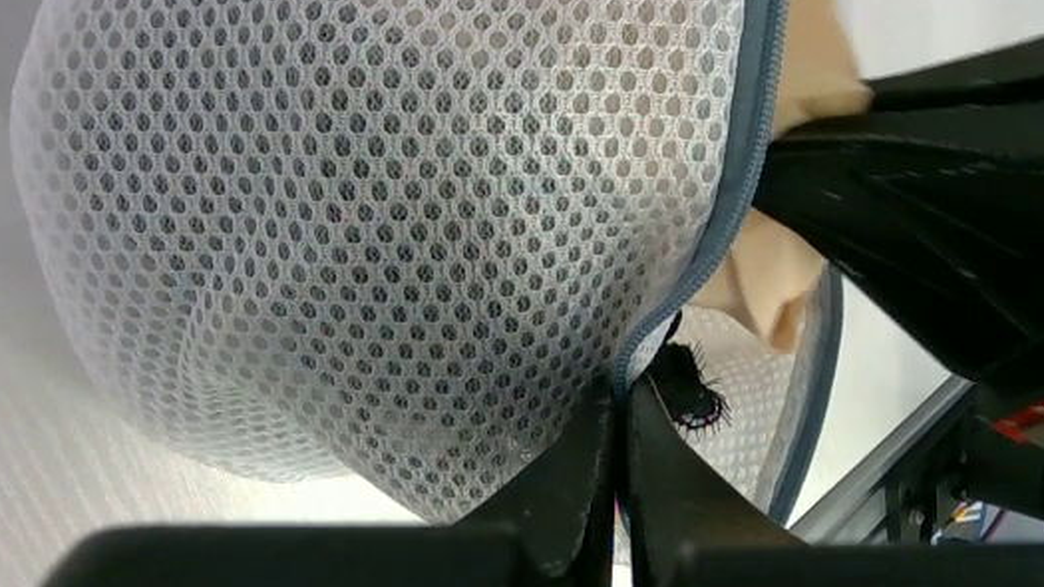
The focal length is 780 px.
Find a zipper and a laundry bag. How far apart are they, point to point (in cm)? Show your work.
Zipper: pixel (722, 229), depth: about 12.7 cm
Laundry bag: pixel (396, 100), depth: about 12.1 cm
Offset in the image plane: about 5.5 cm
Depth offset = 12.7 - 12.1 = 0.6 cm
Straight-line distance = sqrt(offset in the image plane^2 + depth offset^2) = sqrt(5.5^2 + 0.6^2) = 5.5 cm
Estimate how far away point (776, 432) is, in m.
0.21
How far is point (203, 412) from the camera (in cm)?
15.2
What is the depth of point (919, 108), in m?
0.16
